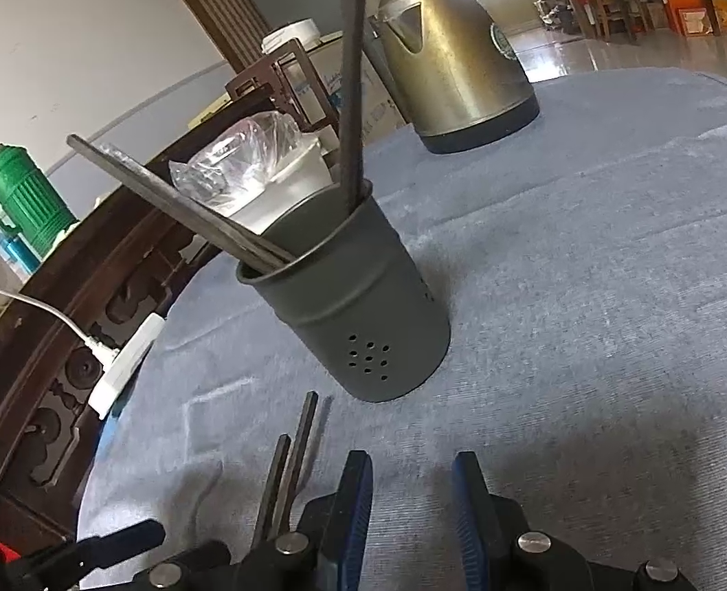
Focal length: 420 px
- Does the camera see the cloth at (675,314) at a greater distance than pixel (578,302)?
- no
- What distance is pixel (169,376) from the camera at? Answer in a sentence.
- The depth is 42.5 cm.
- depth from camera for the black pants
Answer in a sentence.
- I can't spot any black pants.
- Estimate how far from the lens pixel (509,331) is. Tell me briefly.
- About 22.0 cm.
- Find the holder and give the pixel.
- (359,307)
